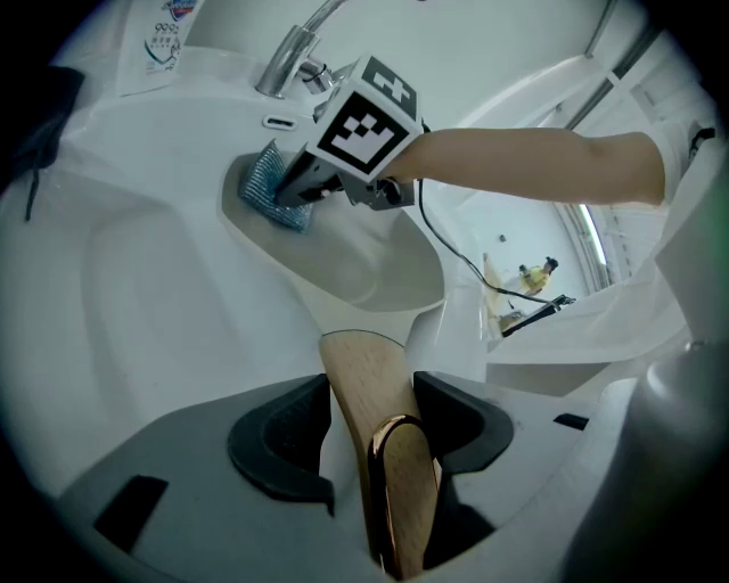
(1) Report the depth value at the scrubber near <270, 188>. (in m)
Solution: 0.196 m
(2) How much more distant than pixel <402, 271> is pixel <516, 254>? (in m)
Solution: 1.988 m
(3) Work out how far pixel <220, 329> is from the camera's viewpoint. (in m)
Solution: 0.134 m
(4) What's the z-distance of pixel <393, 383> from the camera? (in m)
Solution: 0.079 m
